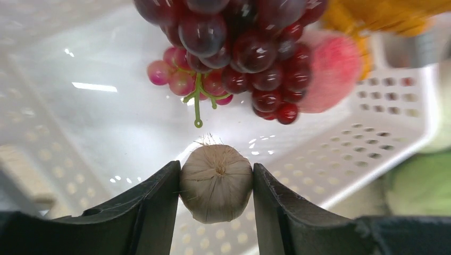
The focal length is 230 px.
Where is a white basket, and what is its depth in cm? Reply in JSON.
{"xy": [98, 137], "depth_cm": 19.8}
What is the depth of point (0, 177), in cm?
18.5
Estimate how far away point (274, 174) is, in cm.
23.1
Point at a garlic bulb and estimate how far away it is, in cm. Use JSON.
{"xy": [216, 170], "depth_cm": 12.6}
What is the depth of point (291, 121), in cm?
18.9
